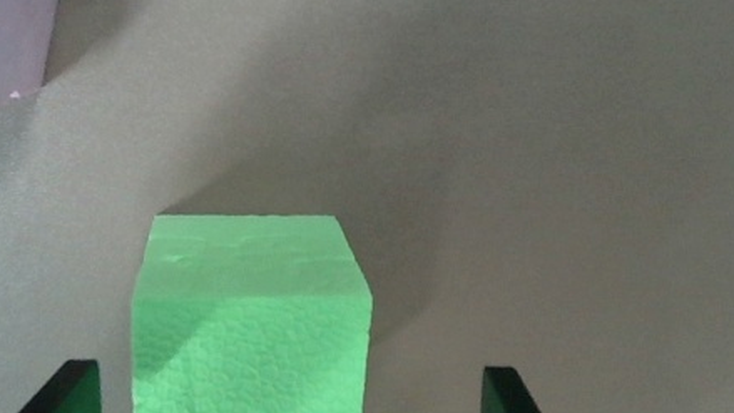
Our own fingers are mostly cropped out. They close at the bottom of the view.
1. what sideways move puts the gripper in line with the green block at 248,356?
1.0 centimetres left
